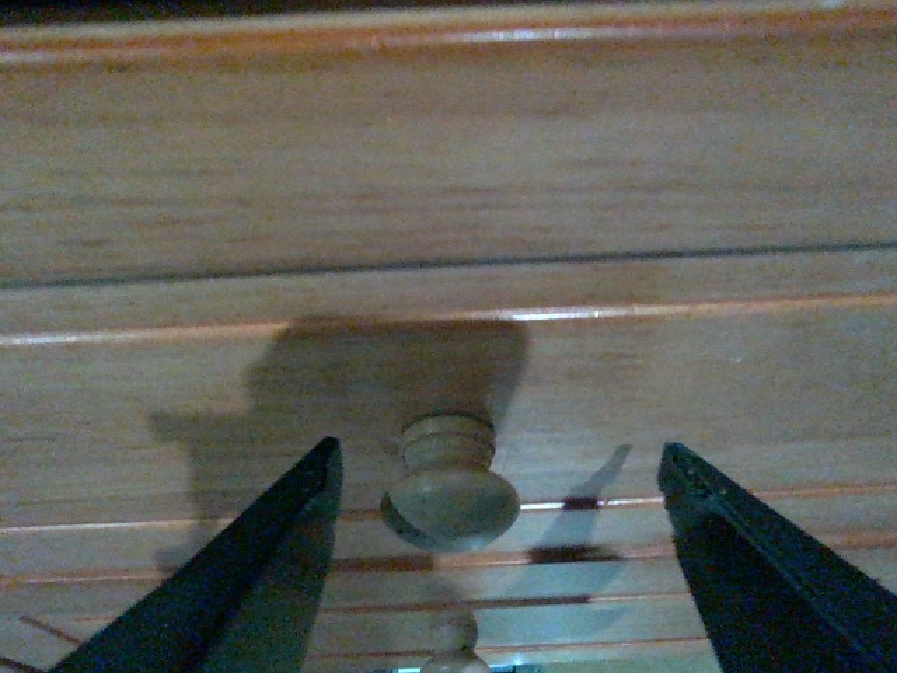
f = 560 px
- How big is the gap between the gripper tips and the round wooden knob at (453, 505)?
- around 1.2 cm
